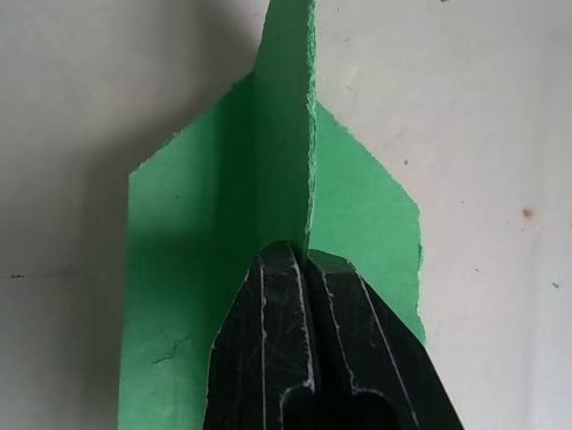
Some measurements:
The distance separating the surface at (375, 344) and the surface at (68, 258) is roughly 3.4 in.
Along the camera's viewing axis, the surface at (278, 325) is 2.6 in out.
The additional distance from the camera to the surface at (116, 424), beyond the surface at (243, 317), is 1.8 in.
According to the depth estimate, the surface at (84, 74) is 4.9 in from the camera.
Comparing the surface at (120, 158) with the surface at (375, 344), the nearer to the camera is the surface at (375, 344).
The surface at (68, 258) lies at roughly 4.6 in from the camera.
